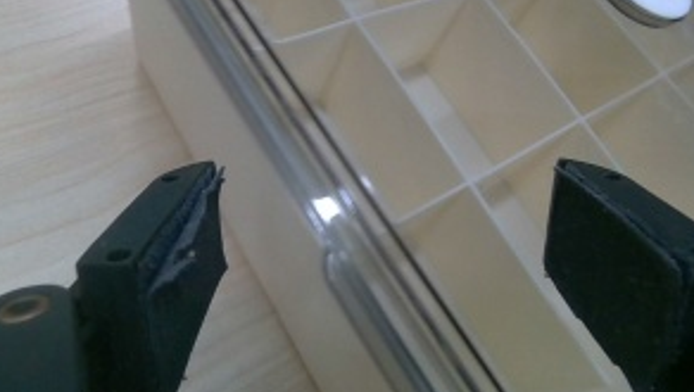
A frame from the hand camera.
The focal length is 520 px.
Looking through the camera, pixel (633, 191) is about 84 millimetres away.
Of pixel (650, 350) and pixel (262, 305), the one sitting further away is pixel (262, 305).
Comparing pixel (53, 134) and pixel (433, 321), the more distant object is pixel (53, 134).
From the viewpoint of this photo, pixel (402, 100) is 159 millimetres away.
The distance from the camera to pixel (281, 321) is 168 millimetres.
